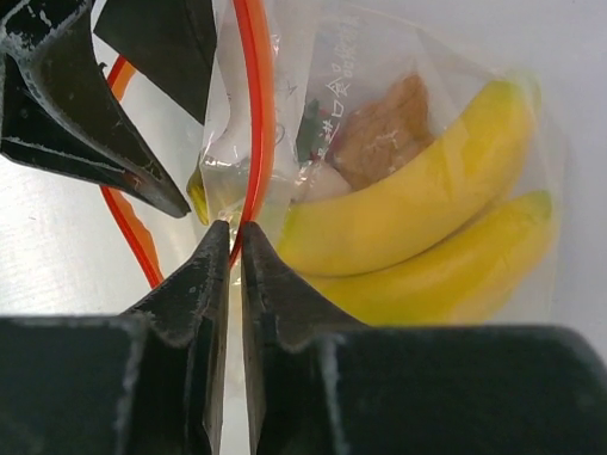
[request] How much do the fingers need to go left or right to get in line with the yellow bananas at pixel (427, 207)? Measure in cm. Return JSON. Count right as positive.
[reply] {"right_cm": 8.2}
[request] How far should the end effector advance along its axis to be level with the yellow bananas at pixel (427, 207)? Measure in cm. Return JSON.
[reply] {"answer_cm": 3.3}
